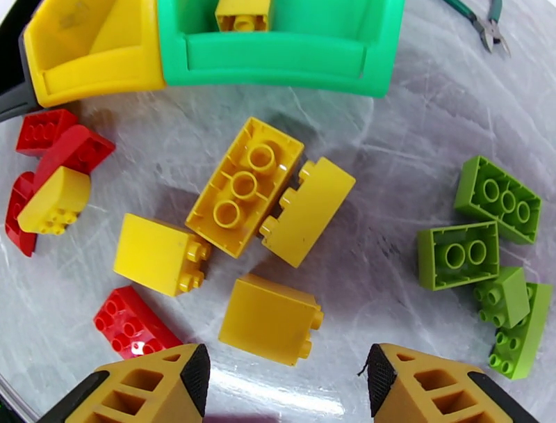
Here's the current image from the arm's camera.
Question: A person stands across from the camera looking straight at it. To that person, is the yellow lego located at x=269, y=319 on the right or left side of the yellow brick located at x=159, y=256?
Answer: left

Question: In the camera's image, would moving the yellow brick located at x=159, y=256 straight to the right head it toward the yellow lego located at x=269, y=319?
Answer: yes

